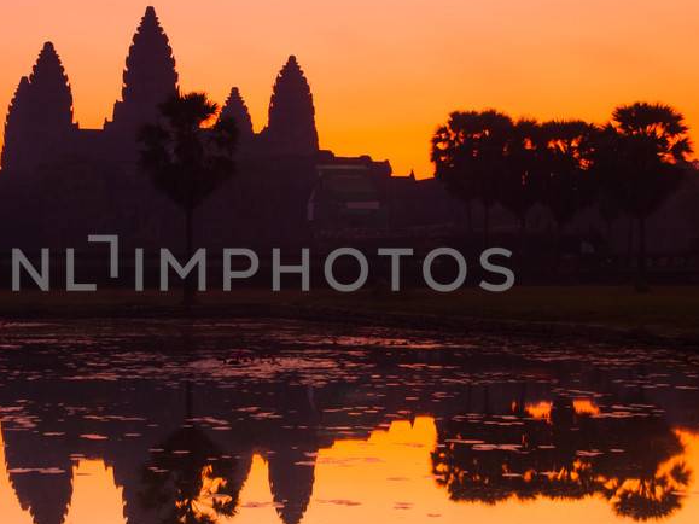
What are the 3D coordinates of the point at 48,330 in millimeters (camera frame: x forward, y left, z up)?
(35032, 8349, -1903)

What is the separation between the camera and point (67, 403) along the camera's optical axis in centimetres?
1757

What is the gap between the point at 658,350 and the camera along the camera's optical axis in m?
28.5

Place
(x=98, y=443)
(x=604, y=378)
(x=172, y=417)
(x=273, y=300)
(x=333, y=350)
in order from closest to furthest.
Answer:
(x=98, y=443) → (x=172, y=417) → (x=604, y=378) → (x=333, y=350) → (x=273, y=300)

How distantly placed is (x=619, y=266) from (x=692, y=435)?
58579 mm

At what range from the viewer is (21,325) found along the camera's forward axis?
37.1 m

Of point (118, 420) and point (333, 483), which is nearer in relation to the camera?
point (333, 483)

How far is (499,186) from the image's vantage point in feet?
254

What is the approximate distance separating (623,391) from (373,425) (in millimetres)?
5539

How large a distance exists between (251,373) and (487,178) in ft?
185

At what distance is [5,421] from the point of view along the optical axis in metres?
15.6

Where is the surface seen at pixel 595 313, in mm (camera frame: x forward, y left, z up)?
(39500, -7336, -1555)

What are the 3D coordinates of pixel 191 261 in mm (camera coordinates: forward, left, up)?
(55877, 6963, 11)

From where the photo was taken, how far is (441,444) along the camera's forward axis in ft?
47.6

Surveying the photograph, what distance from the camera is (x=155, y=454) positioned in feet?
43.3

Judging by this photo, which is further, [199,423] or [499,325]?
[499,325]

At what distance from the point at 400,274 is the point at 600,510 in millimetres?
61967

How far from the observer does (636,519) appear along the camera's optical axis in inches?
413

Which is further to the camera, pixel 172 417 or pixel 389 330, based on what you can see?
pixel 389 330

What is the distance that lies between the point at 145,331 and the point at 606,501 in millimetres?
25717

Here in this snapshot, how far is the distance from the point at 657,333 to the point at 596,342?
4.84 feet

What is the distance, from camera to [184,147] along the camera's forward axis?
59.3 meters

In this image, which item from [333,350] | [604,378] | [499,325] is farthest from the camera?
[499,325]
